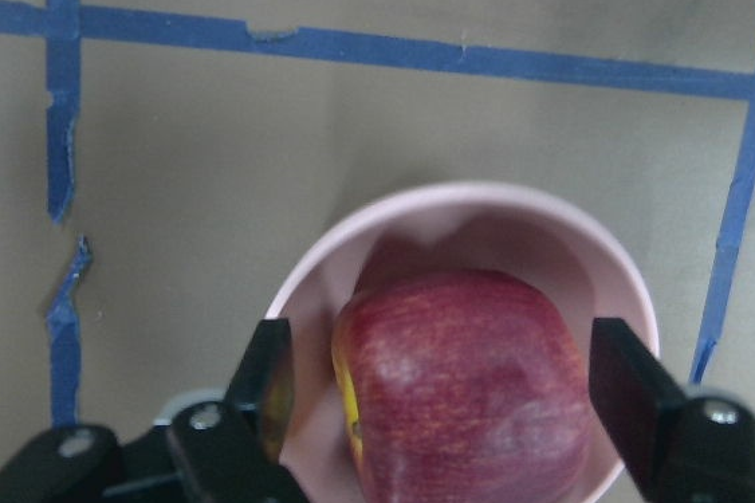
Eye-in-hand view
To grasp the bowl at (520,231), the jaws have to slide right.
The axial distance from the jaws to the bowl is 57 mm.
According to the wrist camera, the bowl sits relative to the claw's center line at 16 mm up.
